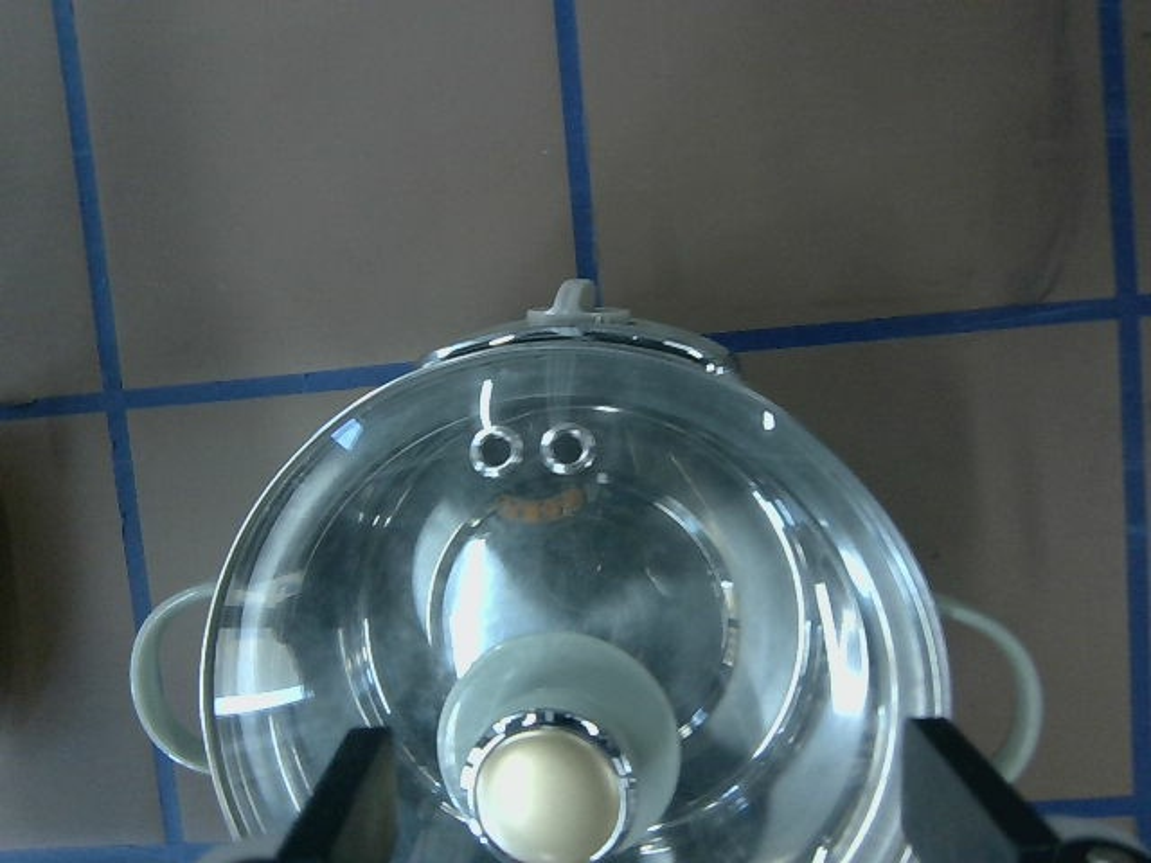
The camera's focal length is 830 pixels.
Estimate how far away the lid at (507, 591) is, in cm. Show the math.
Actual size ≈ 22.7 cm
Endpoints: (218, 591), (925, 591)
Apparent size = 925 − 218 = 707 px
Distance = focal length × actual size / apparent size = 830 × 22.7 / 707 = 26.6 cm
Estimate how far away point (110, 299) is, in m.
0.410
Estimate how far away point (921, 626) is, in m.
0.257
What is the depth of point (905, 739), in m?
0.144
